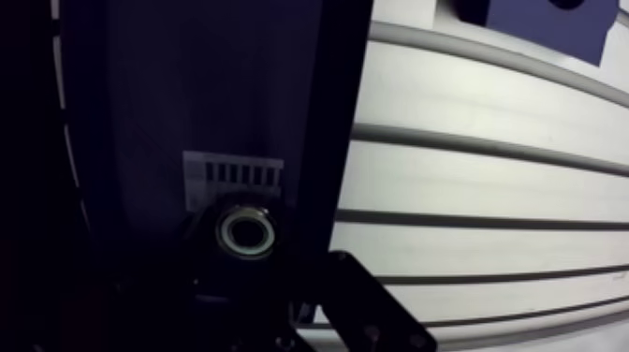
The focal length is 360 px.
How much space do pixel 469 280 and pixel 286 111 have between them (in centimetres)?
17.7

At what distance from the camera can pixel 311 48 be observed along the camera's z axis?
14.6cm

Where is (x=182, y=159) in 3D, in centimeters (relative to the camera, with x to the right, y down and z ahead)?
(-6.4, -1.3, 17.0)

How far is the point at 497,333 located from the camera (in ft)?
0.894

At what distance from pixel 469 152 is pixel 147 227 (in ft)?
0.609

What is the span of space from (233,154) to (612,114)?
0.236 m

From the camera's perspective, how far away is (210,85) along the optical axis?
15.2cm

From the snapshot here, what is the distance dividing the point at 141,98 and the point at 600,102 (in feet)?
0.857

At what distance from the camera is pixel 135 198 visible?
0.180 m

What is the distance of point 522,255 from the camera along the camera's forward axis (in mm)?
223

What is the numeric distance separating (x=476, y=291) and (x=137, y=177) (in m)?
0.240

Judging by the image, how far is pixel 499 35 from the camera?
0.148 meters

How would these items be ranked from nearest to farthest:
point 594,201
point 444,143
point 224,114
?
point 224,114
point 444,143
point 594,201

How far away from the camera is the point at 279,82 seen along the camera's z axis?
15.3cm

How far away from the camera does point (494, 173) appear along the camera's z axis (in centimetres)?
18.8

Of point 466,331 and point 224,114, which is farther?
point 466,331

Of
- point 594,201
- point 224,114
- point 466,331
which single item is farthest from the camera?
point 466,331

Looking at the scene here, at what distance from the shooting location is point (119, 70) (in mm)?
146

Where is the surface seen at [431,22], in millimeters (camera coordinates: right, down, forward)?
(56, -75, 146)

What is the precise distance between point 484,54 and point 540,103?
0.046m

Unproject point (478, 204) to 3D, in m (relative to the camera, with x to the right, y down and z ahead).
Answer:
(0.101, 0.011, 0.199)

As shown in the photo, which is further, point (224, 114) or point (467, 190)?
point (467, 190)

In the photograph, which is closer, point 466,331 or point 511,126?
point 511,126
